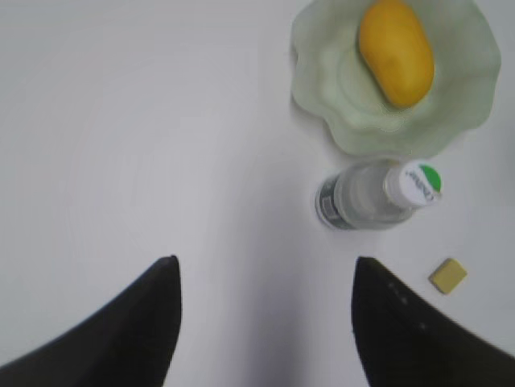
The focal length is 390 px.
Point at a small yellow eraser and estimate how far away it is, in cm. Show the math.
Position in the image: (449, 274)
Edge pixels: (436, 287), (460, 264)
Apparent size = √((460 − 436)² + (287 − 264)²) = 33 px
True size ≈ 3.4 cm
Depth = focal length × true size ÷ apparent size = 390 × 3.4 ÷ 33 = 40.2 cm
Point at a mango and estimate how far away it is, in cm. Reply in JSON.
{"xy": [394, 44], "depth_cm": 39.9}
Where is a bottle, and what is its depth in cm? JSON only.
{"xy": [376, 195], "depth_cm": 29.4}
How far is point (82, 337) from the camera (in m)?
0.076
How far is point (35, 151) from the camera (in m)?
0.410
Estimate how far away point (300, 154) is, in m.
0.428
